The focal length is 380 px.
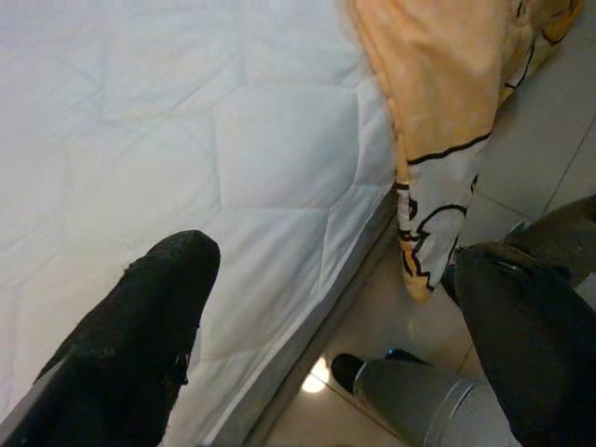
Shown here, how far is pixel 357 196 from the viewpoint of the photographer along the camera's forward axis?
0.343 meters

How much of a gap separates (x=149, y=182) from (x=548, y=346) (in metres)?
0.277

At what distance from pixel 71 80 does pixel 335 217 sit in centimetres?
25.7

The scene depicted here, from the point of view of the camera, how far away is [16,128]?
31.7 centimetres

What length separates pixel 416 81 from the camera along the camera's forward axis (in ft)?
1.079

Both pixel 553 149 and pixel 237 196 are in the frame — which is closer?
pixel 237 196

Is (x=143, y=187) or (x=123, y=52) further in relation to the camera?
(x=123, y=52)

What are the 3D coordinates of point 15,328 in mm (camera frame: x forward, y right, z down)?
(264, -198, 69)

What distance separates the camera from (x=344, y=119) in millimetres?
320

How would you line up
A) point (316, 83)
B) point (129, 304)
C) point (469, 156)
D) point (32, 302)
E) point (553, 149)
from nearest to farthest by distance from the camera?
point (129, 304)
point (32, 302)
point (316, 83)
point (469, 156)
point (553, 149)

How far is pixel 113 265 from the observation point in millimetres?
273

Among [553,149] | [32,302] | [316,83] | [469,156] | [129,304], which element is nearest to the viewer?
[129,304]

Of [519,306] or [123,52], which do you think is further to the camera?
[123,52]

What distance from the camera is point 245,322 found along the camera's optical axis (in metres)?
0.291

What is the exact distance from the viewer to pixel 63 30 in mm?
346

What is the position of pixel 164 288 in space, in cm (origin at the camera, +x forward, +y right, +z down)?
(7.3, -2.6, 1.2)

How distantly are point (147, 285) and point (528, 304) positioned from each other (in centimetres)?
7.4

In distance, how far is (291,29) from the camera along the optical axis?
32.1 cm

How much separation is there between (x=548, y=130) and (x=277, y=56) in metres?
0.837

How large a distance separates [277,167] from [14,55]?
0.269 m

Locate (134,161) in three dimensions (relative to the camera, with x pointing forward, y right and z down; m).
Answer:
(0.295, -0.129, -0.051)

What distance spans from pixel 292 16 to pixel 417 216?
229mm

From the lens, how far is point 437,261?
1.548 feet
